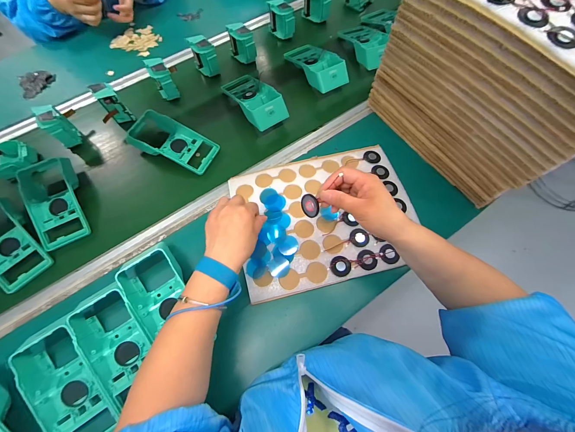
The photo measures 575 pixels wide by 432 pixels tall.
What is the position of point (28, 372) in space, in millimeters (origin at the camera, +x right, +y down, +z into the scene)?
(-370, 222, 362)

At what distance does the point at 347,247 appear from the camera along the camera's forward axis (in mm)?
435

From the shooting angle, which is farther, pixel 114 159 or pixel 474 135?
pixel 114 159

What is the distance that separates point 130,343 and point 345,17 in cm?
97.1

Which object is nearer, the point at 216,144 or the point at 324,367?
the point at 324,367

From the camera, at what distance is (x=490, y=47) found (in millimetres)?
324

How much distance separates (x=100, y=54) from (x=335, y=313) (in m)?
0.905

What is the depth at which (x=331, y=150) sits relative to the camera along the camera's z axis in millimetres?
536

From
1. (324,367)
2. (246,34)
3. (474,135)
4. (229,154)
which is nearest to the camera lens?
(324,367)

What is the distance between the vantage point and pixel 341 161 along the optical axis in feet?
1.662

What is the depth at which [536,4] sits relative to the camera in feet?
0.977

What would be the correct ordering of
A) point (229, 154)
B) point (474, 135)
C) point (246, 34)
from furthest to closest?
point (246, 34) > point (229, 154) > point (474, 135)

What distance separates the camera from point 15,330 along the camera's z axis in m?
0.424

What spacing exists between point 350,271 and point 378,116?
36.4 cm

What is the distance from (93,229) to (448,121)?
68.2 centimetres

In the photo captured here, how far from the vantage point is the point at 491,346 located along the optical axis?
282 millimetres

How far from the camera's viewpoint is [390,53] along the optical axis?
1.475ft

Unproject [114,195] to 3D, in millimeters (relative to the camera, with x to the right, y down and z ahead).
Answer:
(-361, -44, 529)

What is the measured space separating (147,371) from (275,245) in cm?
24.0

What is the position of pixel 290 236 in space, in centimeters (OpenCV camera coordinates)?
(0.6, 3.7, 44.5)

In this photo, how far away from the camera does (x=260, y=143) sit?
0.554 meters

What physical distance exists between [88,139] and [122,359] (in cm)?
49.7

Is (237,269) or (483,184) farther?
(483,184)
